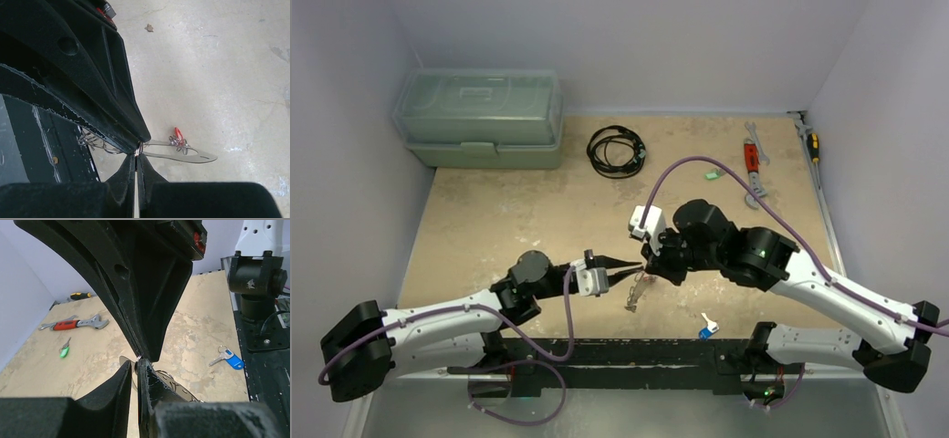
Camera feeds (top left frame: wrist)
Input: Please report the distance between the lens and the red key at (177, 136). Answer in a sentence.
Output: The camera sees the red key at (177, 136) at a depth of 36.7 cm.
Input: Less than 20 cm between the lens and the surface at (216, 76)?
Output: no
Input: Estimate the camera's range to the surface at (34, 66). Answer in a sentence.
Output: The camera is separated from the surface at (34, 66) by 10.4 cm.
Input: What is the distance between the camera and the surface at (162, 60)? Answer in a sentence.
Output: The range from the camera to the surface at (162, 60) is 38.0 cm.
